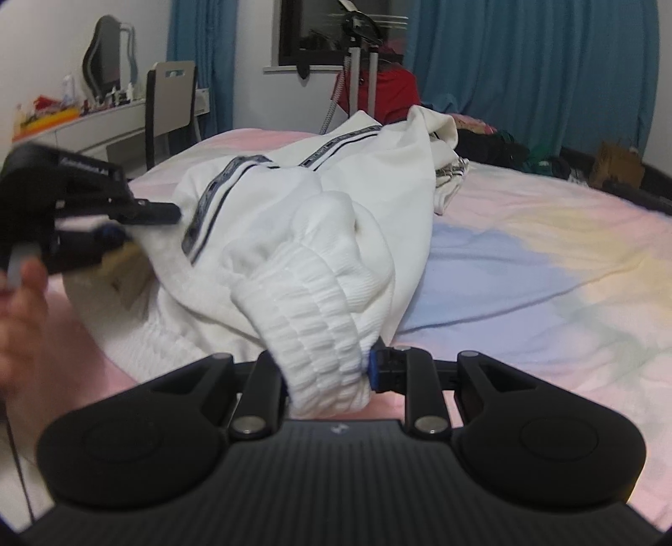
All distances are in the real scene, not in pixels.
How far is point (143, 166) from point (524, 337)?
1873mm

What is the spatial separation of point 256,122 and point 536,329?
7.171 ft

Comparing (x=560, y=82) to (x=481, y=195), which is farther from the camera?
(x=560, y=82)

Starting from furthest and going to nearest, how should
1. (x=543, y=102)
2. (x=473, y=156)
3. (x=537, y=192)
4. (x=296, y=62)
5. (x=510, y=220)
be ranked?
(x=296, y=62) > (x=543, y=102) > (x=473, y=156) > (x=537, y=192) > (x=510, y=220)

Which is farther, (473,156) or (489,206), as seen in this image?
(473,156)

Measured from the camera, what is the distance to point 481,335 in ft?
0.750

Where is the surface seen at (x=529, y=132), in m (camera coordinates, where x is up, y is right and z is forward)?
(0.778, 1.100, 1.466)

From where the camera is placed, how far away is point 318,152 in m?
0.502

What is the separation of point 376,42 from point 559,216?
1.159 meters

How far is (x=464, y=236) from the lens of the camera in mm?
354

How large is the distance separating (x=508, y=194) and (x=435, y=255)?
0.291 meters

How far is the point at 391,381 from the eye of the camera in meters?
0.091

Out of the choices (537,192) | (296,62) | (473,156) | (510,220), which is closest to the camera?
(510,220)

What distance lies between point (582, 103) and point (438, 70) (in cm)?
92.5

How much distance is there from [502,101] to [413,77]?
63.4 centimetres

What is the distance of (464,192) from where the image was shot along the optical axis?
1.582 feet

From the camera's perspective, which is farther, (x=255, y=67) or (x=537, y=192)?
(x=255, y=67)

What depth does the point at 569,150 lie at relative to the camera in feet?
4.647

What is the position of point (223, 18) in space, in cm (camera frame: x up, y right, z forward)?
(172.3, -82.1, 154.1)

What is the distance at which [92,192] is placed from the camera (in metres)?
0.126

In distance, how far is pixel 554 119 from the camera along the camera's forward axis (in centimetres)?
137.2

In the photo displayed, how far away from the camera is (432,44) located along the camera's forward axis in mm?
1323

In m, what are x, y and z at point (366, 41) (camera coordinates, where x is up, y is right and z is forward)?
(0.917, 0.101, 1.032)
